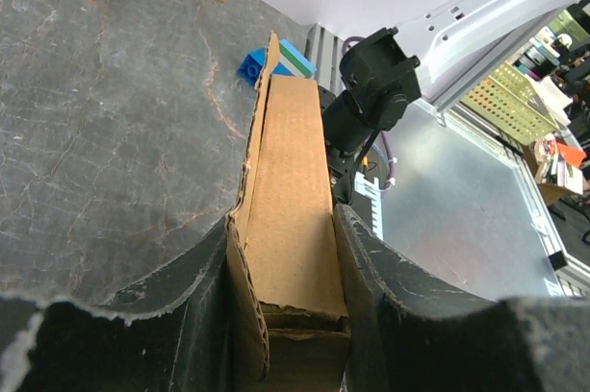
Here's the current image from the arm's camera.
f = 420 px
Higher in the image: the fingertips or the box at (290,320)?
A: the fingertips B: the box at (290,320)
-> A
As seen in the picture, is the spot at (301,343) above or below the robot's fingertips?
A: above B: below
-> B
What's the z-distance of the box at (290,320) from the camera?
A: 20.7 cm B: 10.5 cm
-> B
